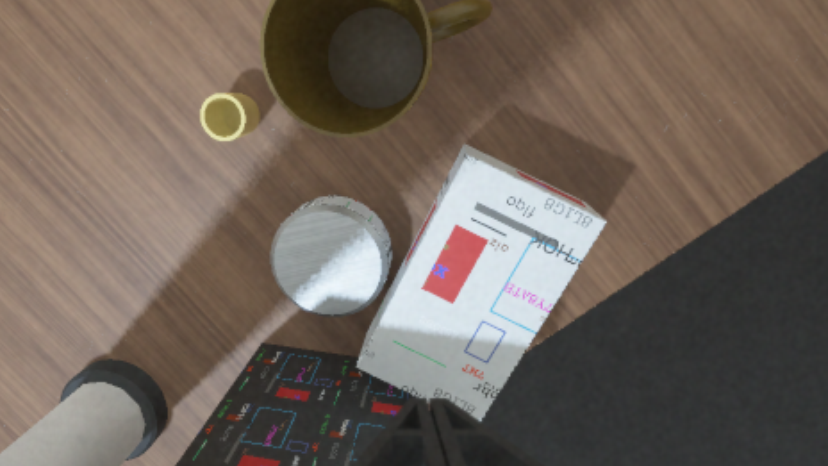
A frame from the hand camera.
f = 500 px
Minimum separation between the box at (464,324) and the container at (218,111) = 14.0 centimetres
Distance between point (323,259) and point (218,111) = 13.1 centimetres
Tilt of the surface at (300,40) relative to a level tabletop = 86°
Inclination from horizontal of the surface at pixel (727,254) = 90°
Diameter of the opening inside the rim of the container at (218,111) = 2.6 centimetres
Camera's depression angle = 73°
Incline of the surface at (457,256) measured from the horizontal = 0°
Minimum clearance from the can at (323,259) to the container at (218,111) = 6.4 centimetres
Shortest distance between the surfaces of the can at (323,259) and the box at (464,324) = 0.7 centimetres
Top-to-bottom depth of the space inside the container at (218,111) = 2.8 centimetres
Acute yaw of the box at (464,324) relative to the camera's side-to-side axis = 64°
